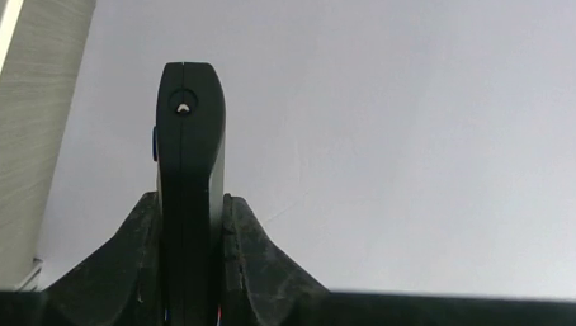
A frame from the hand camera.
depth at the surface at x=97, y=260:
9.2 cm.
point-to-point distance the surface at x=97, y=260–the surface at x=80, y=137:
74.0 cm.
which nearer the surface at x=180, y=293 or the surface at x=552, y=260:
The surface at x=180, y=293.
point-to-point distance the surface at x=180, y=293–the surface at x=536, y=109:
87.3 cm.
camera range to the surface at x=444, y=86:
85.8 cm.
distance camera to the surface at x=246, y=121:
81.8 cm.
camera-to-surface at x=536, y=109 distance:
88.6 cm.
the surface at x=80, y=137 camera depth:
77.7 cm.
